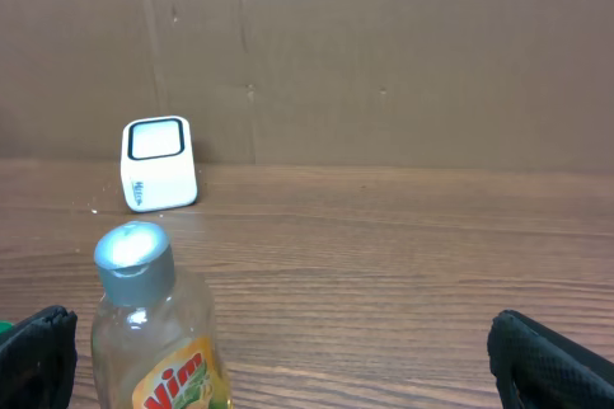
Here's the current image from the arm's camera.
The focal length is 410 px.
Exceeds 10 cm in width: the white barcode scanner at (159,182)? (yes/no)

no

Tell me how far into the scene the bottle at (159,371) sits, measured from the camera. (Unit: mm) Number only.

179

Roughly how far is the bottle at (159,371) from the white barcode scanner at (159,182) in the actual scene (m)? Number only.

0.359

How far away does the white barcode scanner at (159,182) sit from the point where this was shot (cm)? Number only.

51.2

